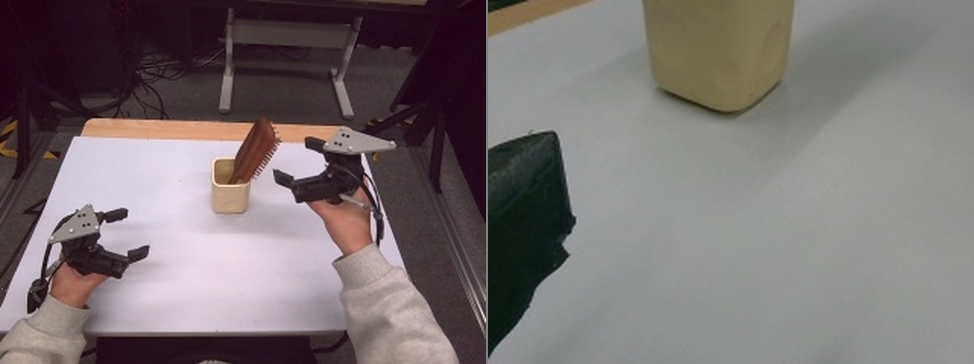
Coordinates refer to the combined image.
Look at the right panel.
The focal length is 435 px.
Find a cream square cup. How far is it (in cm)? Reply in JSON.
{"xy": [723, 19], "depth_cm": 25.1}
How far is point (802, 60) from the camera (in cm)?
36.9
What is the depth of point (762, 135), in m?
0.285
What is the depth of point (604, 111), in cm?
29.9
